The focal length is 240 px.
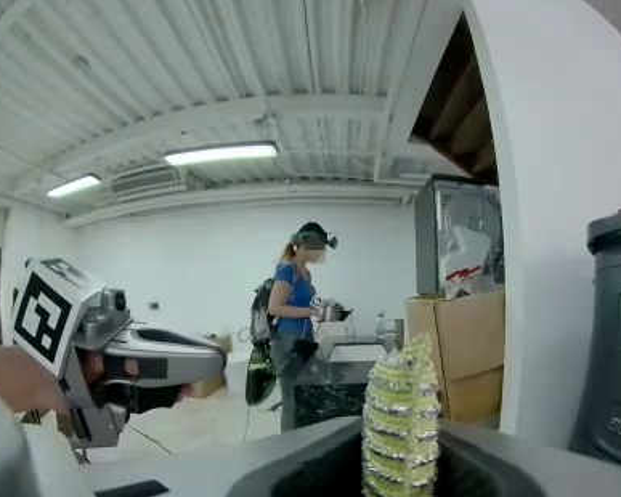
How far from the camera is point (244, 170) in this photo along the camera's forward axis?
3.79 m

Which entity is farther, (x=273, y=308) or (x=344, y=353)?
(x=273, y=308)

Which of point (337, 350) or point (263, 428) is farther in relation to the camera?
point (263, 428)

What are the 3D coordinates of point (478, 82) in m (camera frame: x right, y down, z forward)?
(1.158, -1.365, 1.456)

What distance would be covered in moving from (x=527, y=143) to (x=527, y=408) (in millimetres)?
928

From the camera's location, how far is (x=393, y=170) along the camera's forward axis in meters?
3.12

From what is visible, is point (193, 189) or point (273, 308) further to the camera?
point (193, 189)

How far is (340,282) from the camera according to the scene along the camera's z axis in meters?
3.46

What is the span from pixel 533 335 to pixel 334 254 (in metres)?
3.12

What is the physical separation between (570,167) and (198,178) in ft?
14.31

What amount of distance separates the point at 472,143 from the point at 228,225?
3471 millimetres

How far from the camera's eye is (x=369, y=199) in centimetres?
369.6

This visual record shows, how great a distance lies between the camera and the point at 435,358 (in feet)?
2.31

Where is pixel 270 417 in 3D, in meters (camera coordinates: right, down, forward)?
(-0.510, 1.681, 2.202)

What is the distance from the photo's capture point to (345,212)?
3.76m

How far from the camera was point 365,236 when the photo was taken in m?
3.60

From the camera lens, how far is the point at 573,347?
0.45m
